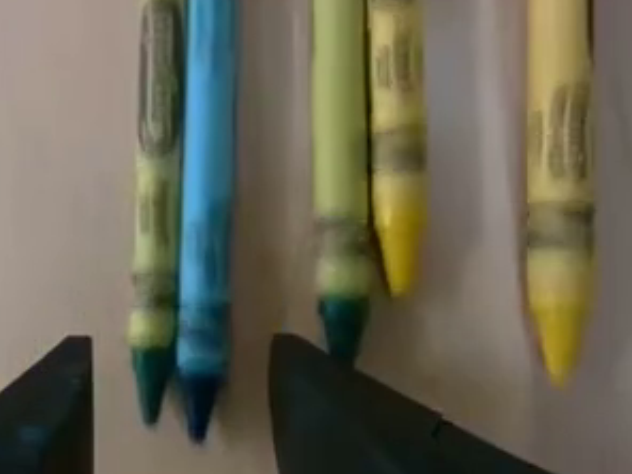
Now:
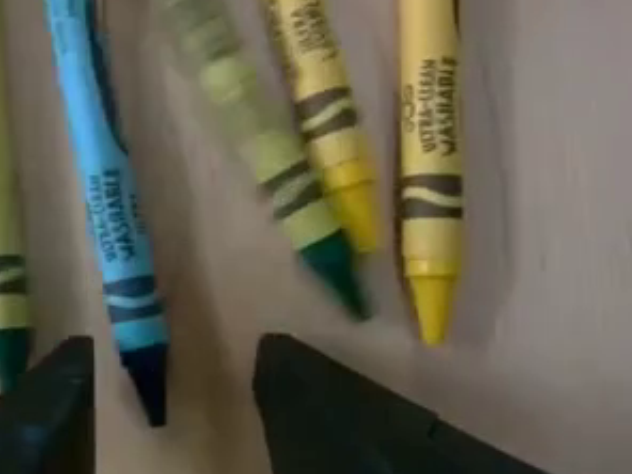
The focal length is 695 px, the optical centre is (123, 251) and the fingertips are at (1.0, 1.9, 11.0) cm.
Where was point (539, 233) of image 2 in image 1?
out of view
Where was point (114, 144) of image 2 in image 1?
[226, 173]
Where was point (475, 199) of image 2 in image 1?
[609, 228]
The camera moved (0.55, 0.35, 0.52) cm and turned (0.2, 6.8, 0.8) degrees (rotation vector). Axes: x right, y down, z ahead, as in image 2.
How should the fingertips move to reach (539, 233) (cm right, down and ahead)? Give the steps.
Same point in image 1: out of view, so can't triangulate
Depth by eye ≈ 9.7 cm
Right of the camera = (x − centre x) × depth / focal length = (539 − 123) × 9.7 / 695 = 5.8 cm
Down from the camera = (y − centre y) × depth / focal length = (233 − 251) × 9.7 / 695 = -0.3 cm
Offset = (right, down, depth) − fingertips = (5.8, -0.3, 9.7) − (1.0, 1.9, 11.0) = (4.8, -2.2, -1.3) cm
Would closing now pinch that exact spot? no
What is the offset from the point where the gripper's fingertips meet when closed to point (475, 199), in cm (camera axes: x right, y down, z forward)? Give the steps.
Same point in image 1: (609, 228)
Lens distortion: small
With the camera's turn undone = (609, 228) rotated by (-0.2, -6.8, -0.8) degrees = (495, 226)
Disparity in y = 226 − 199 = 27 px
Pixels from centre = 226 − 251 = -25 px
Depth = (focal length × move down − pixels from centre × move ahead) / disparity = (695 × 0.35 − (-25) × 0.52) / 27 = (243.25 − (-13)) / 27 = 256.25 / 27 = 9.5 cm
Right of the camera = (x − centre x) × depth / focal length = (475 − 123) × 9.5 / 695 = 4.8 cm
Down from the camera = (y − centre y) × depth / focal length = (199 − 251) × 9.5 / 695 = -0.7 cm
Offset = (right, down, depth) − fingertips = (4.8, -0.7, 9.5) − (1.0, 1.9, 11.0) = (3.8, -2.6, -1.5) cm
Would closing now pinch that exact spot? no
